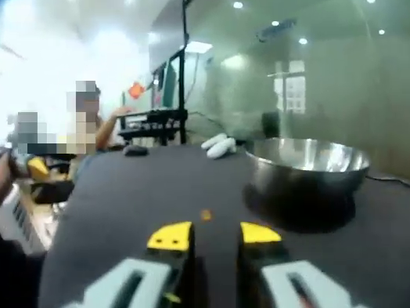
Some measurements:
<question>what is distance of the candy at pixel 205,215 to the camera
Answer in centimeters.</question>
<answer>22.4 cm.</answer>
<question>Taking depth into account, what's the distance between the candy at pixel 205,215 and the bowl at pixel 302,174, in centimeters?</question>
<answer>roughly 14.4 cm</answer>
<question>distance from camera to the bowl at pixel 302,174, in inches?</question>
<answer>Roughly 5.4 in.</answer>
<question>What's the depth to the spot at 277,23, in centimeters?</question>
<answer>About 49.8 cm.</answer>
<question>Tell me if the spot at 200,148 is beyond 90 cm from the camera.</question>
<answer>no</answer>
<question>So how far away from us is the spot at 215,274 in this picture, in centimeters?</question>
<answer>Looks like 12.7 cm.</answer>
